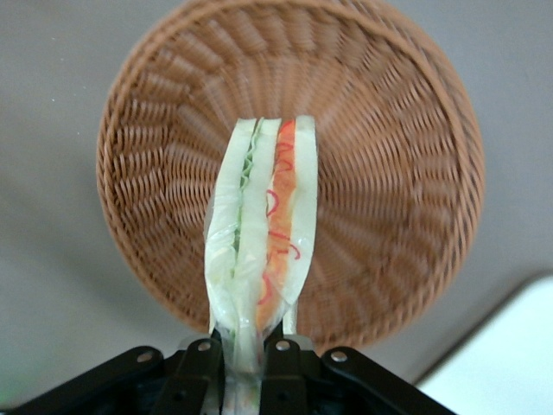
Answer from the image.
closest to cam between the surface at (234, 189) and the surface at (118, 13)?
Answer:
the surface at (234, 189)
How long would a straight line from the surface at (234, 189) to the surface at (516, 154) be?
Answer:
24.0 cm
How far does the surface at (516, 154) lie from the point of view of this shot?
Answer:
26.8 cm
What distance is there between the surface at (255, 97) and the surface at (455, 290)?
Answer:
25.2 cm
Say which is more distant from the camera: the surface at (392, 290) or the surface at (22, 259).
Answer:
the surface at (22, 259)
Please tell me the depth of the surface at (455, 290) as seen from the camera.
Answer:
31.1 cm
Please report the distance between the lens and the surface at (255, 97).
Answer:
27.4 cm
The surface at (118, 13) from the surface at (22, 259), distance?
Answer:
28.9 cm
